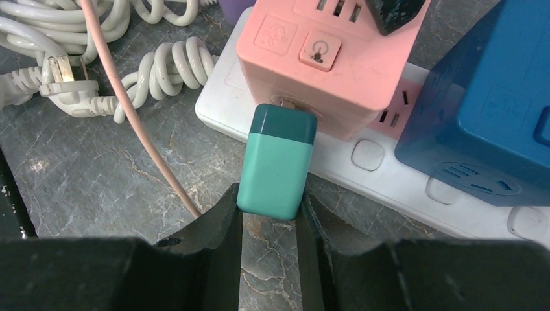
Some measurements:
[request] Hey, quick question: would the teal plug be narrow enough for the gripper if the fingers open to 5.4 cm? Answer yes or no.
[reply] Yes
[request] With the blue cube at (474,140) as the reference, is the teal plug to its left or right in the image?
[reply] Left
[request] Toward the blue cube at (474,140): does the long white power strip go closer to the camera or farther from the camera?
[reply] Closer
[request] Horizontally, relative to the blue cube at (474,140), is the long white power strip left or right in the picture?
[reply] Left
